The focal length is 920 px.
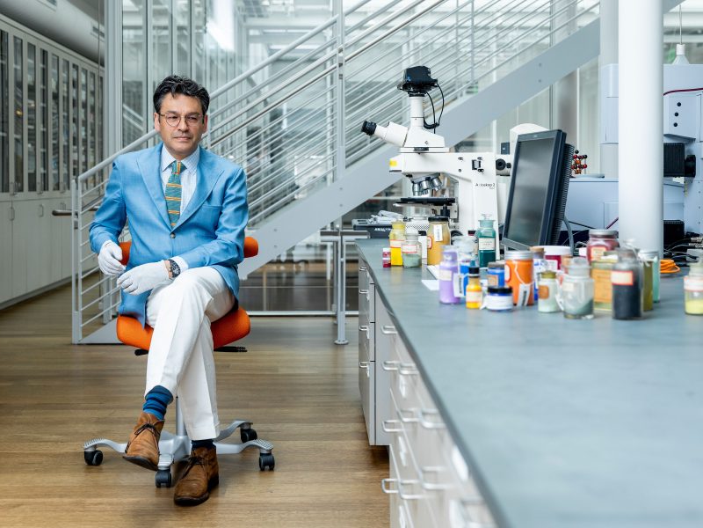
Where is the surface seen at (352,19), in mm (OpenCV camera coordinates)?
(10, -1844, 6934)

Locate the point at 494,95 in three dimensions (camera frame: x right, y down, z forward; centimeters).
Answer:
(84, -99, 538)

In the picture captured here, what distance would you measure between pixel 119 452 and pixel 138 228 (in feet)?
2.65

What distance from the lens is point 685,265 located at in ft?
8.89

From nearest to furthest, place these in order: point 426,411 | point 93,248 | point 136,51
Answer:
1. point 426,411
2. point 93,248
3. point 136,51

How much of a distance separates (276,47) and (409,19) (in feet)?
6.09

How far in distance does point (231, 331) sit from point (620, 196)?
1.29 metres

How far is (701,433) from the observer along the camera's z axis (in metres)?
0.97

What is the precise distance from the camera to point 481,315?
6.10 feet

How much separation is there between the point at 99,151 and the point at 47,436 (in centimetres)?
761

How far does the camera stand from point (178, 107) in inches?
119

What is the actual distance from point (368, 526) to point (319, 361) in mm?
2425

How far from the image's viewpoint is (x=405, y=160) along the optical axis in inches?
126

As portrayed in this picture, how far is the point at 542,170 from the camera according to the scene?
246 centimetres

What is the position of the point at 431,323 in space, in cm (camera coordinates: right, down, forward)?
(15, 11, 174)

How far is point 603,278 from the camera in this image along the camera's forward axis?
185cm

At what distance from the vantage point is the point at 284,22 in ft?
21.7

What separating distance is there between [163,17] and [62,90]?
2643 mm

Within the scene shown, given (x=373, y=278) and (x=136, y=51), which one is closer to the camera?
(x=373, y=278)

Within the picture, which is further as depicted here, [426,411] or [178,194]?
[178,194]

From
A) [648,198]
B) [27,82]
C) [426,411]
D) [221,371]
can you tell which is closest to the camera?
[426,411]

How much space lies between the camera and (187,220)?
3.01 m
